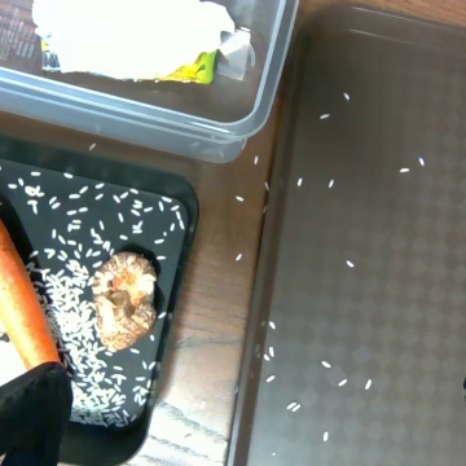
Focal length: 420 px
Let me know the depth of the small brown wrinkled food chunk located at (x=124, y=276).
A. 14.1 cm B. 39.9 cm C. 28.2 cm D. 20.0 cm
C. 28.2 cm

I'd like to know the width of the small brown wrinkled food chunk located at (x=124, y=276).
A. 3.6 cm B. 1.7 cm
A. 3.6 cm

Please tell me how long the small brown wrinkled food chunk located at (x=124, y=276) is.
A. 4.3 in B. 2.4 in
B. 2.4 in

